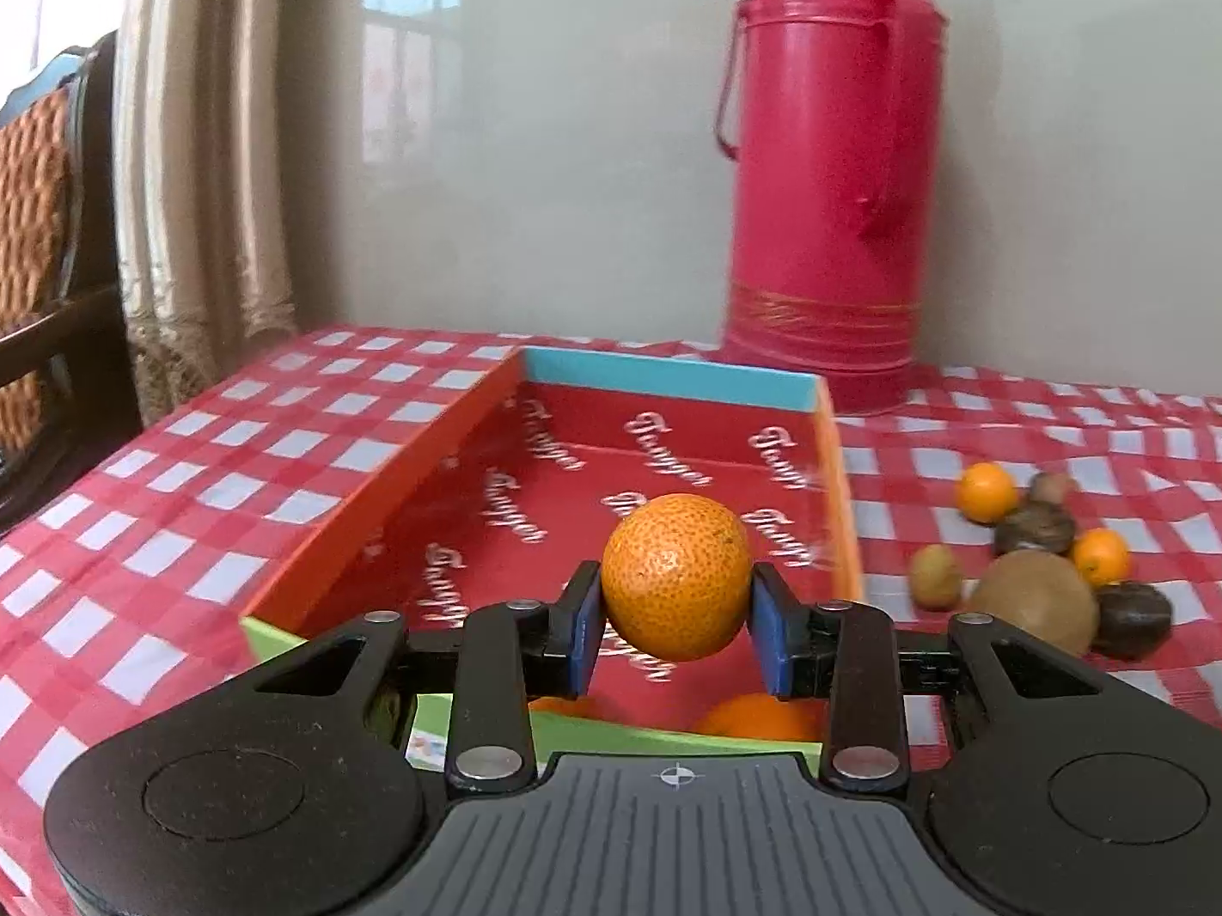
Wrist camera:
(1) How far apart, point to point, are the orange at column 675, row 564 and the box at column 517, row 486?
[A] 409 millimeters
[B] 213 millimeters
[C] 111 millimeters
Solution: [B]
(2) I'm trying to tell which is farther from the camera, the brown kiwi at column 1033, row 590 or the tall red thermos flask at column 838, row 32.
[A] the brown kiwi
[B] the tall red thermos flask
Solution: [B]
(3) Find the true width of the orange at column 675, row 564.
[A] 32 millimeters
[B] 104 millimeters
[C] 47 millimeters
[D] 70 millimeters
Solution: [A]
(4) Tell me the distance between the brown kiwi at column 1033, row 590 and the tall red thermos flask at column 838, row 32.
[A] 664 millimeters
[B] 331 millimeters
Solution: [B]
